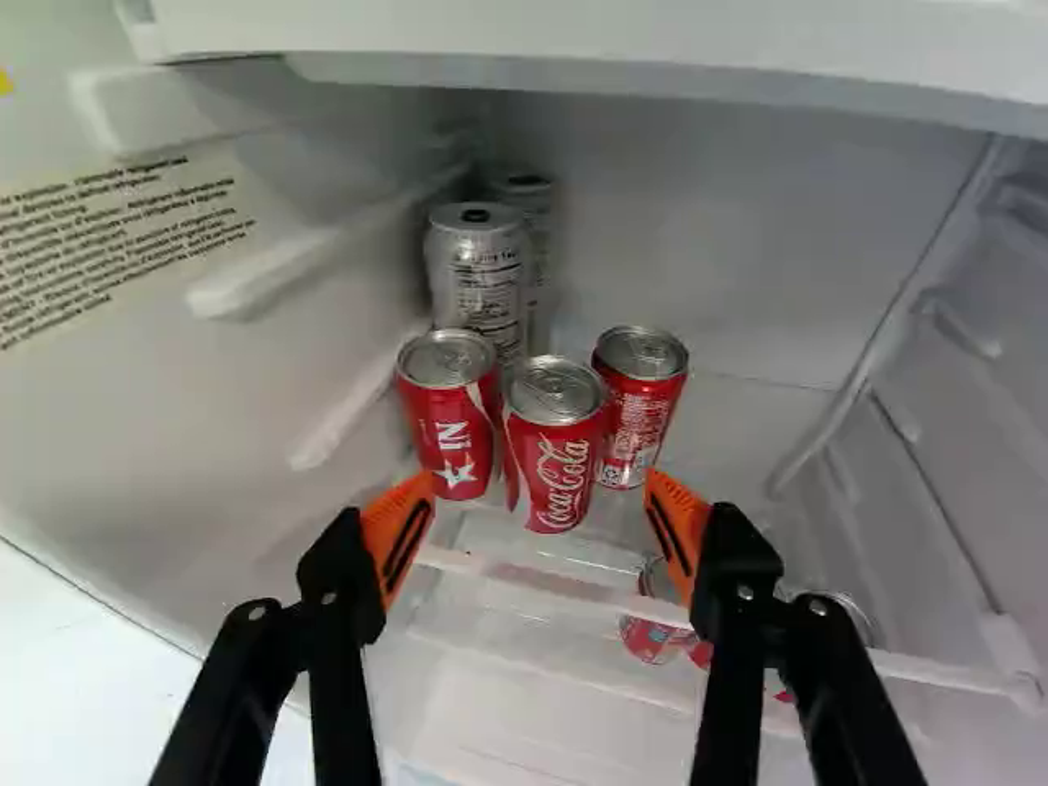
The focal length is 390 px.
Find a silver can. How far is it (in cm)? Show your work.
Position in the image: (478, 252)
Endpoints: (431, 284), (526, 284)
Size in pixels = 526 - 431 = 95 px
Actual size ≈ 6.0 cm
Depth = focal length · actual size / size in pixels = 390 · 6.0 / 95 = 24.6 cm
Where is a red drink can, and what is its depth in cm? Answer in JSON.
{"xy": [642, 364], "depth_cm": 22.9}
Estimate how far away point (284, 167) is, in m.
0.150
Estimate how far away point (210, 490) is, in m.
0.150
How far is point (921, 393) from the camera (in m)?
0.306
